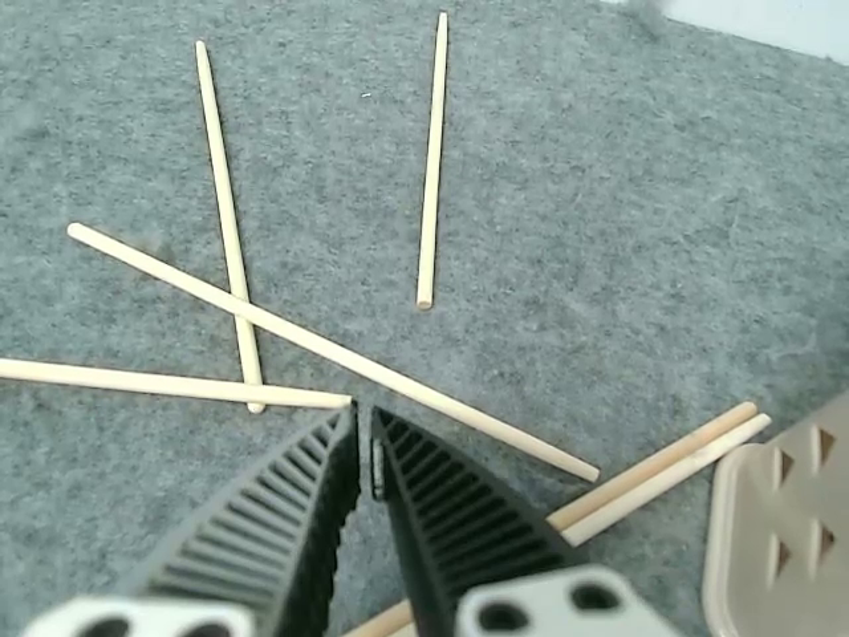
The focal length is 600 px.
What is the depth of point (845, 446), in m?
0.15
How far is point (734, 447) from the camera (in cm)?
20.0
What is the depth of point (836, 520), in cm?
14.2
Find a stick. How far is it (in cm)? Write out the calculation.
Pixel: (183, 282)
Edges: (68, 227), (597, 476)
Span in pixels = √((597 − 68)² + (476 − 227)²) = 585 px
Physical span ≈ 20.2 cm
Distance from the camera = focal length × physical span / span in pixels = 600 × 20.2 / 585 = 20.7 cm
